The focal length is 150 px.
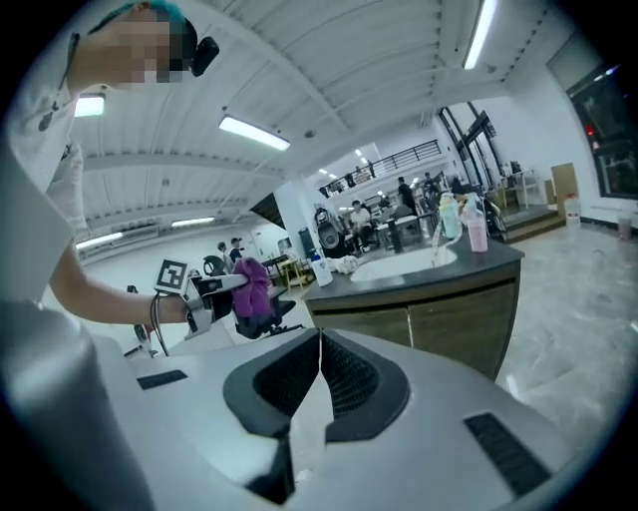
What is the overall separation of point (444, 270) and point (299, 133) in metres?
3.047

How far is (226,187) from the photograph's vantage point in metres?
3.148

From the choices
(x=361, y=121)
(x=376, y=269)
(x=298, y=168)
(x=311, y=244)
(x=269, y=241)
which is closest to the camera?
(x=376, y=269)

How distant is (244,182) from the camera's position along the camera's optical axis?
328.4cm

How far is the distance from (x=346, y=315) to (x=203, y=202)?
4418 mm

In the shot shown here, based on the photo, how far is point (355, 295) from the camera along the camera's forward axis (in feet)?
1.679

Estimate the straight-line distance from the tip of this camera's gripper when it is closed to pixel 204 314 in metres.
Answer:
0.256

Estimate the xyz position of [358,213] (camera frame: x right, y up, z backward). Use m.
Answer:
(0.902, 0.998, -3.461)

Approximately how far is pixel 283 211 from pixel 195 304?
4.071 metres

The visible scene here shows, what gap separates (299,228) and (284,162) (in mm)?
1687

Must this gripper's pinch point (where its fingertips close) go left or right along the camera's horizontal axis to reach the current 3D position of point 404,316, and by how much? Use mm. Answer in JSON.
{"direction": "right", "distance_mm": 291}

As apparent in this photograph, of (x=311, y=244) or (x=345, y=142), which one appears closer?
(x=345, y=142)

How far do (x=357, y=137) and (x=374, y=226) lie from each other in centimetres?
198.5

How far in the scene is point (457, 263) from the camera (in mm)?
388

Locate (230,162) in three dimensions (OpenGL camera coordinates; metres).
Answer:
(-1.657, 1.722, -2.308)

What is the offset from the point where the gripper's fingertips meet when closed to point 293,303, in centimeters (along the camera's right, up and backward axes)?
(-26.7, -44.8, -139.6)

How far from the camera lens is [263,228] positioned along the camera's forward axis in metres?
4.939

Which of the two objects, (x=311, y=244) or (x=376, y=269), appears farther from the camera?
(x=311, y=244)

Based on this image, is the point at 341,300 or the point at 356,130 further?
the point at 356,130

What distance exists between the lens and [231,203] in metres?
3.914

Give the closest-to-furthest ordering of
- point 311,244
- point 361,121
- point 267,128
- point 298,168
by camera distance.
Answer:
point 267,128 → point 361,121 → point 298,168 → point 311,244

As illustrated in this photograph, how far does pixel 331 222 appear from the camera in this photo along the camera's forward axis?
2504 millimetres

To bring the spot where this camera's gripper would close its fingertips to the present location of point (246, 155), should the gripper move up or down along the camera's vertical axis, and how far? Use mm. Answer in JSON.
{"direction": "up", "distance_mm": 1919}

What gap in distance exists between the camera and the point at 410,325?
1.485 ft

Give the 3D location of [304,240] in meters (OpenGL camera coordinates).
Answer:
(-0.427, 0.410, -4.066)

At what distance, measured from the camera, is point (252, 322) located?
1160mm

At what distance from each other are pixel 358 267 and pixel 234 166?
2974mm
